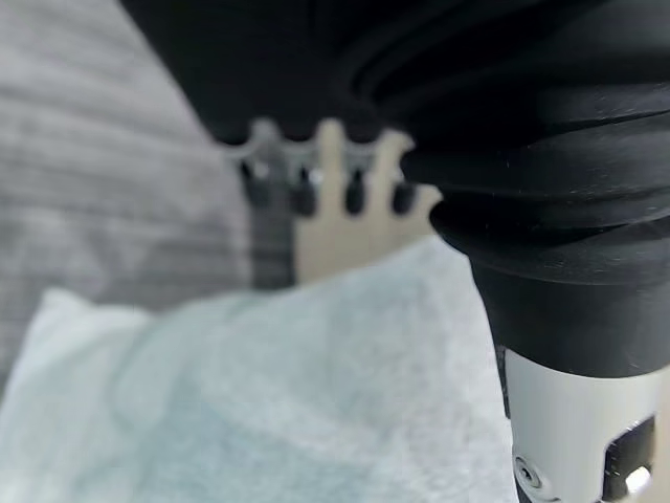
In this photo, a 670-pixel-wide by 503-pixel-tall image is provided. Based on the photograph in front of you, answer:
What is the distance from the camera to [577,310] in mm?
70

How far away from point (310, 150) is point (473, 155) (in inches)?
2.64

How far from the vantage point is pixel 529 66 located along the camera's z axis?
0.162 feet

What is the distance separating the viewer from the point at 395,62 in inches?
2.45

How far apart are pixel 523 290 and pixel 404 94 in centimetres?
5.0

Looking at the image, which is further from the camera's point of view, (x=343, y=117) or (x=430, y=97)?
(x=343, y=117)

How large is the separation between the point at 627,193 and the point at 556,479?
7.8 cm

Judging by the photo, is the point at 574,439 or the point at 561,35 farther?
the point at 574,439

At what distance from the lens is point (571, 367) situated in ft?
0.247

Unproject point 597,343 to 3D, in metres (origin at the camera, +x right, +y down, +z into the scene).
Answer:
(0.055, 0.016, 0.071)

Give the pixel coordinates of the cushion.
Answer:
(263, 398)

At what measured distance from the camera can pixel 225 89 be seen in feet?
0.261

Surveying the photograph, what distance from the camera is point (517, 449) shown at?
0.102 m

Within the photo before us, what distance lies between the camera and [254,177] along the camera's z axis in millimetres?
128

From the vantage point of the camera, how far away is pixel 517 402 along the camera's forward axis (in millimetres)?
91

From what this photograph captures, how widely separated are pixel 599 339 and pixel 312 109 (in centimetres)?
8.7

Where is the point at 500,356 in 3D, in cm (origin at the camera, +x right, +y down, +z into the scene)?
(4.4, 2.4, 9.2)

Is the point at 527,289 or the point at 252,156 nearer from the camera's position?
the point at 527,289
